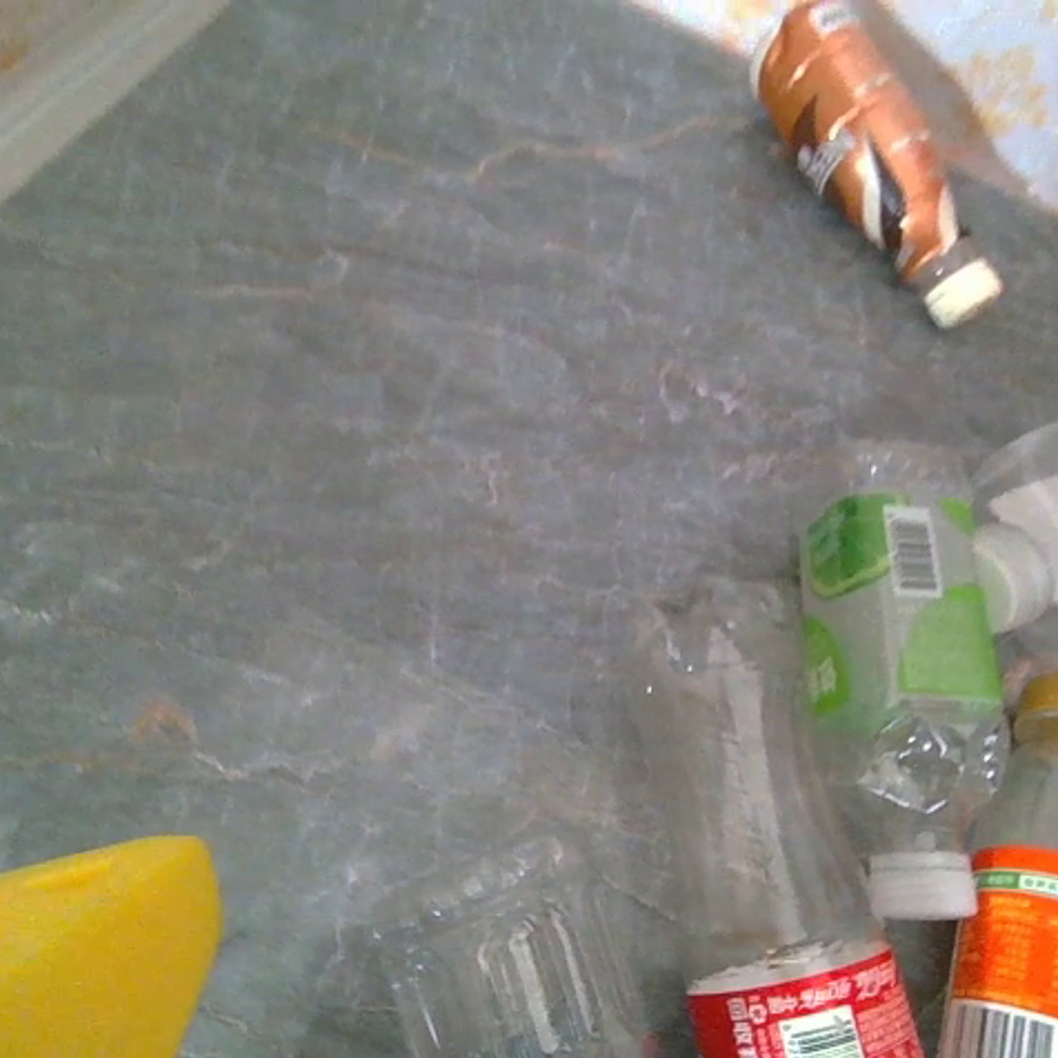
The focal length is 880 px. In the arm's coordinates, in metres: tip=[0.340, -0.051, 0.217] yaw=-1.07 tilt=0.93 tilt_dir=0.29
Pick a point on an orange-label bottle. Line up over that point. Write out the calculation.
Orange-label bottle: pixel (1025, 1005)
Where the gripper would land: (478, 924)
Offset right in the picture ≈ 0.151 m
Offset up in the picture ≈ -0.022 m
Picture right, in the arm's axes = (cos(yaw), sin(yaw)) = (cos(-1.07), sin(-1.07)) = (0.480, -0.877)
Picture up, in the arm's axes = (-sin(yaw), cos(yaw)) = (0.877, 0.480)
Move = offset right × picture right + offset up × picture up = 0.151 × (0.480, -0.877) + (-0.022) × (0.877, 0.480) = (0.053, -0.143) m
Target = tip + move = (0.340, -0.051) + (0.053, -0.143) = (0.393, -0.194) m
Length of the move = √(0.053² + (-0.143)²) = 0.153 m
Already lined up (within 0.02 m)? 0.153 ≥ 0.02, so no
